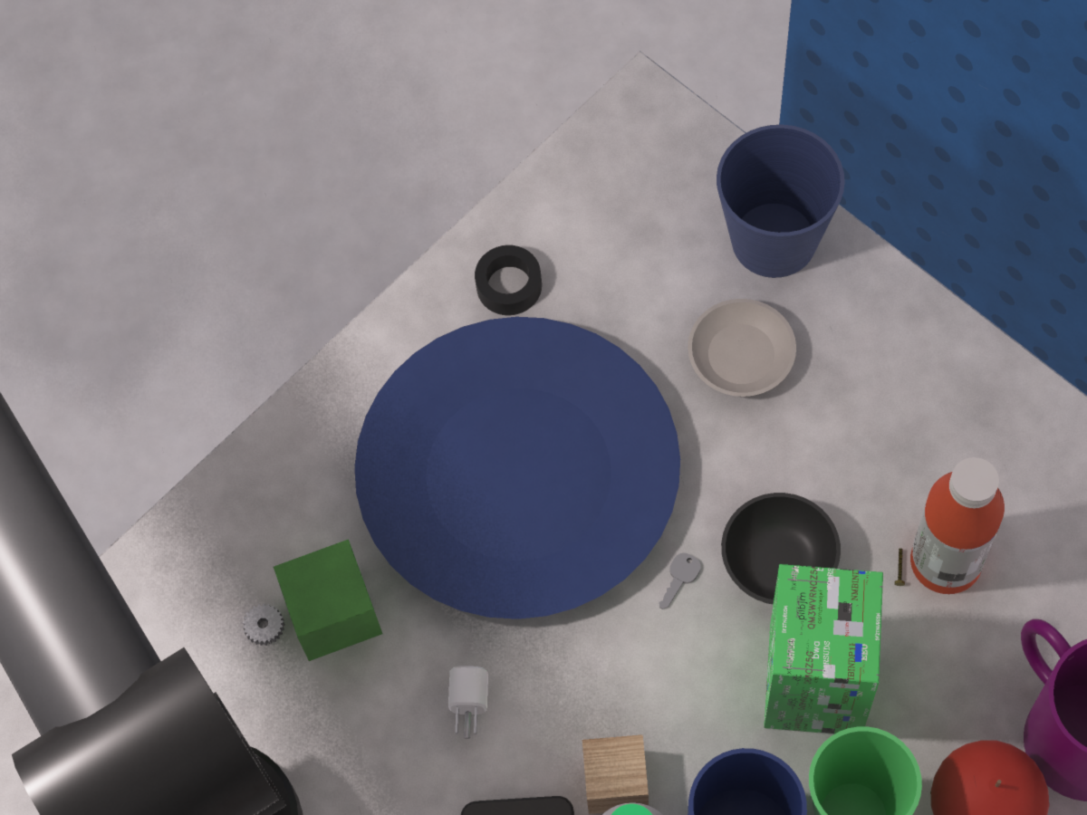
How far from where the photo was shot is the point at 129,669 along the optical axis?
103.6 centimetres

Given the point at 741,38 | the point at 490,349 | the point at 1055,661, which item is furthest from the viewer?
the point at 741,38

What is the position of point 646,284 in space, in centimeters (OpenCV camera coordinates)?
(7.7, -9.2, 165.7)

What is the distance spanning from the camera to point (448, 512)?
62.44 inches

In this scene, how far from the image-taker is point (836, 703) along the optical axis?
144.4 centimetres

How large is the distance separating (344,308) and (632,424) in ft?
3.536

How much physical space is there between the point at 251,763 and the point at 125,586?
0.595 m

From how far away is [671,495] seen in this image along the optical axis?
156.4 centimetres

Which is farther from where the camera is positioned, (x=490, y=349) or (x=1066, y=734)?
(x=490, y=349)

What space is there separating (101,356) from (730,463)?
3.989 ft

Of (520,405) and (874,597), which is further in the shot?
(520,405)

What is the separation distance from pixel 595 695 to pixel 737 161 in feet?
1.313

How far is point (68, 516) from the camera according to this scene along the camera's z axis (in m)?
1.097

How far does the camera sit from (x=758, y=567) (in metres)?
1.559

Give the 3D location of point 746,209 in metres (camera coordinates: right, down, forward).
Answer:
(0.153, -0.149, 1.669)

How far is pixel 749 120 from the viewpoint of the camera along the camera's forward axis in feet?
8.868

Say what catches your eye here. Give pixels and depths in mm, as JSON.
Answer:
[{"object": "plug", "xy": [467, 695], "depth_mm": 1508}, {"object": "bottle", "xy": [957, 527], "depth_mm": 1444}]

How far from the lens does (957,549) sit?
146.7 cm
